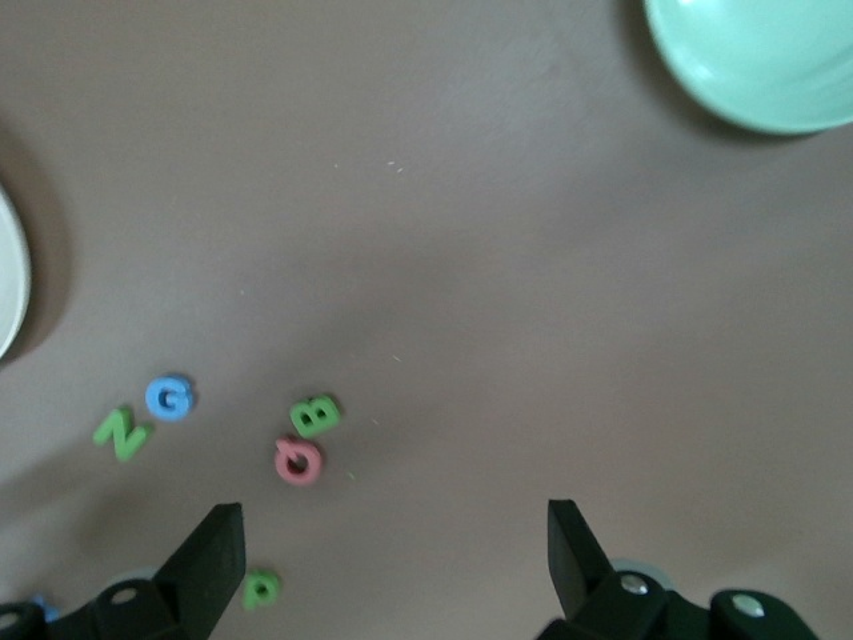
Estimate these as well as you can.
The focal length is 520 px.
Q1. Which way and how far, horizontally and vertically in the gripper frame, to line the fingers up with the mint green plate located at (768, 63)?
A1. 217 mm right and 198 mm up

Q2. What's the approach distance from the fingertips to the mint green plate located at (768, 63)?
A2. ~166 mm

